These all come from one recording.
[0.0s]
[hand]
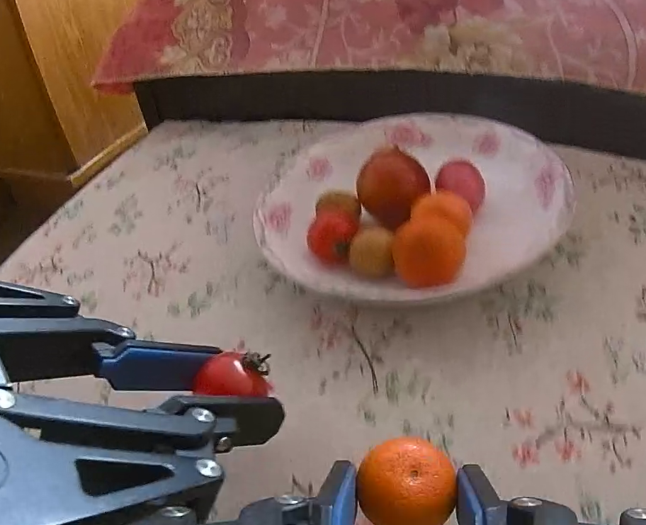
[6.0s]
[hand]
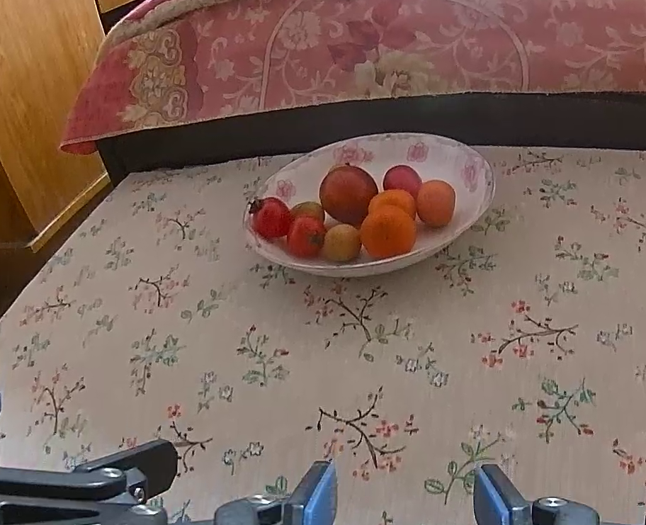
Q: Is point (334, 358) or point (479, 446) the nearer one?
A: Point (479, 446)
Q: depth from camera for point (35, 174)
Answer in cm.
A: 85.8 cm
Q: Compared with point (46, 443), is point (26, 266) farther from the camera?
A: Yes
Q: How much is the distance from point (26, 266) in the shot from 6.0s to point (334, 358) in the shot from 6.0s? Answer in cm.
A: 83.5 cm
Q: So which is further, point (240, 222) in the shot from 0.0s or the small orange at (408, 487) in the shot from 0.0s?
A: Point (240, 222) in the shot from 0.0s
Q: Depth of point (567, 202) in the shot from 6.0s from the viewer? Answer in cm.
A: 36.3 cm
